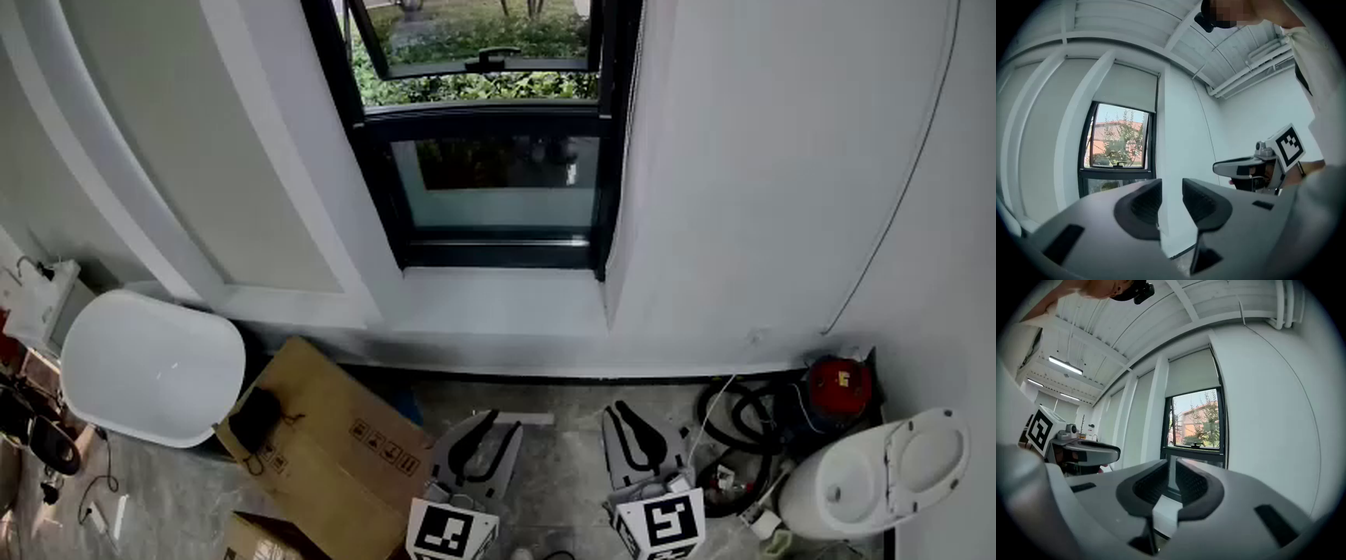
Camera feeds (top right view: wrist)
Q: Is the covering at pixel (1128, 88) in excess of 2000 millimetres from the lens? (Y/N)
A: N
Q: Is point (1144, 177) in excess of 1000 millimetres from the lens? (Y/N)
A: N
Q: Is point (1177, 126) in excess of 1000 millimetres from the lens? (Y/N)
A: N
Q: Is point (1131, 133) in excess of 510 millimetres from the lens? (Y/N)
A: Y
